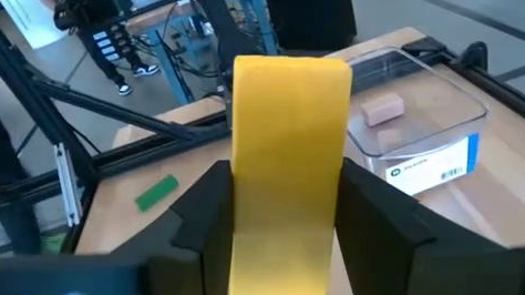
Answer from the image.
[request] The yellow block near (288, 140) is fixed in place. Closer to the camera or farther from it: which way does the tan block near (383, 109) have to go to reach it?
[reply] closer
[request] hey, quick one: which side does the tan block near (383, 109) need to scoot toward to be centred horizontally in the picture?
[reply] left
[request] Is the tan block near (383, 109) thinner than 0.71 in across? Answer yes or no.
[reply] No.
[request] If the tan block near (383, 109) stays put, which way does the yellow block near (288, 140) go to reach it, right or left?
[reply] right
